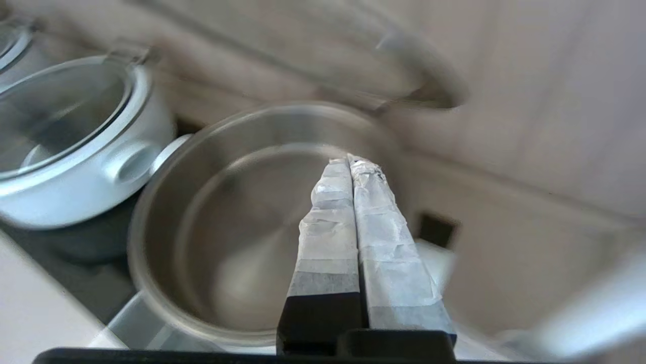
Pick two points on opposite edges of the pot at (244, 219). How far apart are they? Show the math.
True size ~ 32.4 cm
Edge pixels: (166, 319), (336, 104)
Size in the image = sqrt((336 - 166)**2 + (319 - 104)**2) = 274 px
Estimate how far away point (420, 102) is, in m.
0.42
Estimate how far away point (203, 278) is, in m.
0.41
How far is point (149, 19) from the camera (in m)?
0.62
